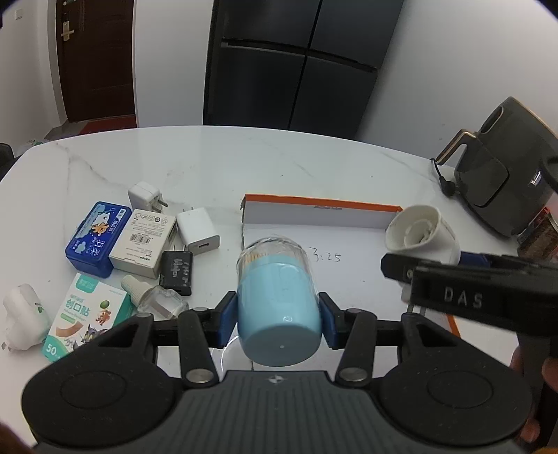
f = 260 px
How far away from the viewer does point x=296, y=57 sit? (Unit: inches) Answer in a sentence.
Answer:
Seen from the camera, point x=296, y=57 lies at a depth of 39.8 inches.
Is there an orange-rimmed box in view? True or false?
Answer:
True
